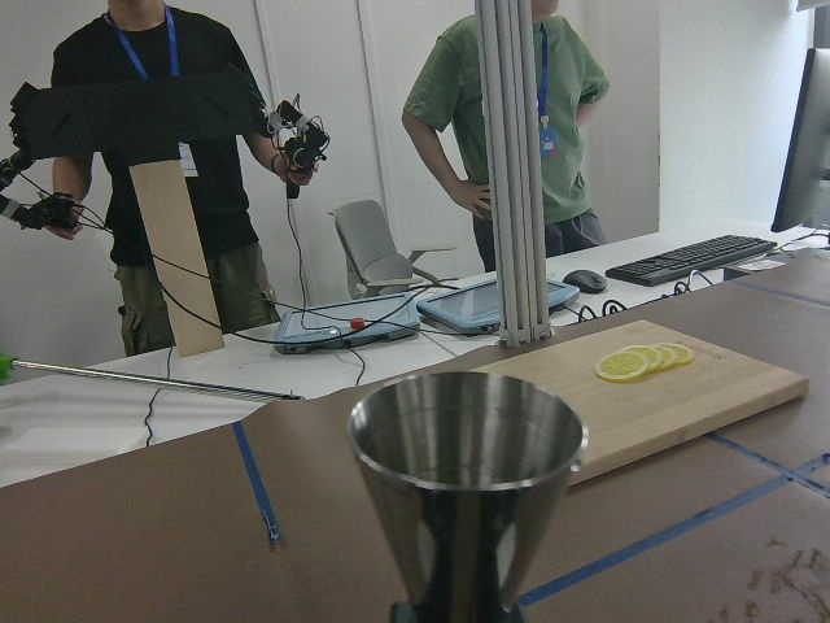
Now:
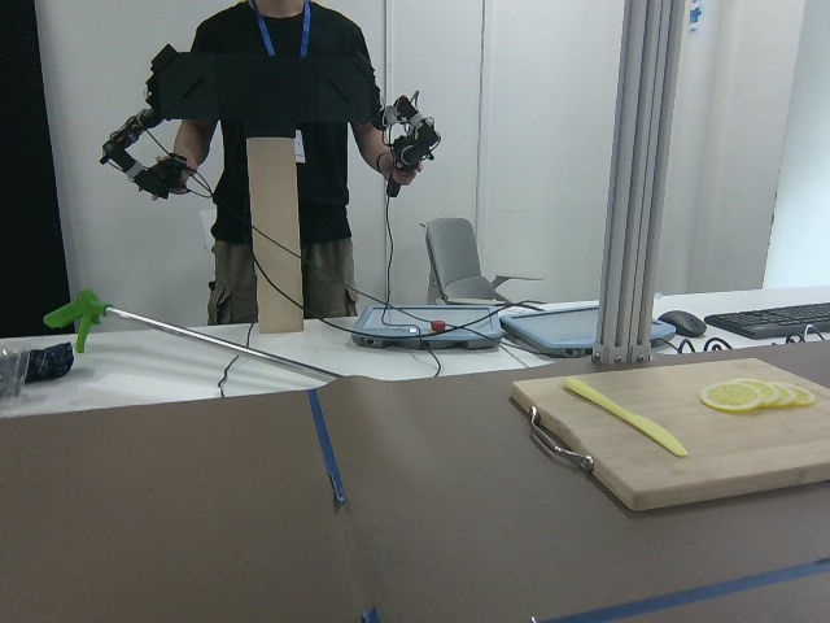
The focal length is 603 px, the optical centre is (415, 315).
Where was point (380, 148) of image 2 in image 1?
[272, 151]
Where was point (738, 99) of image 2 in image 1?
[613, 49]
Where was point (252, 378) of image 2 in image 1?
[178, 408]
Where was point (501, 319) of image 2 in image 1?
[417, 305]
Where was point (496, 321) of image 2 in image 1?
[412, 308]
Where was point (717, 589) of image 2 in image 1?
[615, 558]
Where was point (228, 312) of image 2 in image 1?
[144, 335]
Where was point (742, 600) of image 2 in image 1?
[635, 564]
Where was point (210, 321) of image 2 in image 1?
[127, 348]
